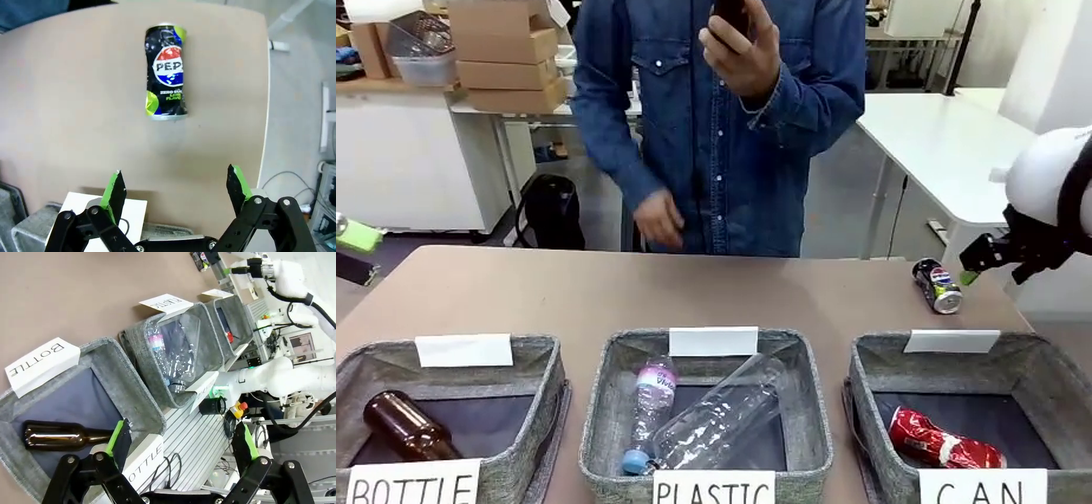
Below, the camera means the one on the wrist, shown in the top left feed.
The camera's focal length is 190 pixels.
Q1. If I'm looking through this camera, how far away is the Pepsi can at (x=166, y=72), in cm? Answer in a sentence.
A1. From where the picture was taken, the Pepsi can at (x=166, y=72) is about 20.7 cm away.

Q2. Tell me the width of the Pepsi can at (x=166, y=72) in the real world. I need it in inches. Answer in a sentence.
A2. Width-wise, the Pepsi can at (x=166, y=72) comes in at 1.7 in.

